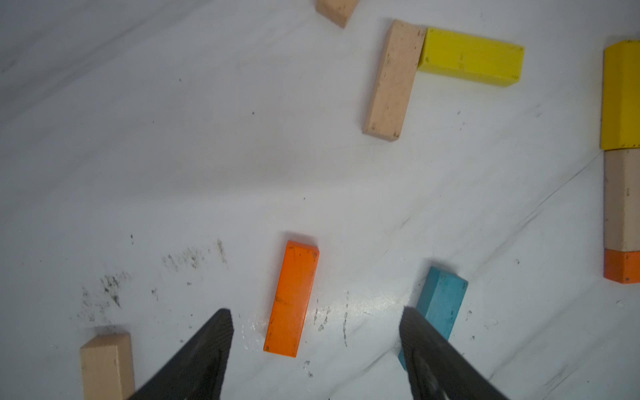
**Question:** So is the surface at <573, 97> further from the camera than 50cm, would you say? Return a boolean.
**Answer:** false

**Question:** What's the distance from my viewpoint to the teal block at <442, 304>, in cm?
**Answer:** ~19.7cm

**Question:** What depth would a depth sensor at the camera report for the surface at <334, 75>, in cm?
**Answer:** ~19.6cm

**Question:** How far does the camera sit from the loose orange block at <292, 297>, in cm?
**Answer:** ~18.9cm

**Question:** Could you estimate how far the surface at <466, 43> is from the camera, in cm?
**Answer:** ~18.8cm

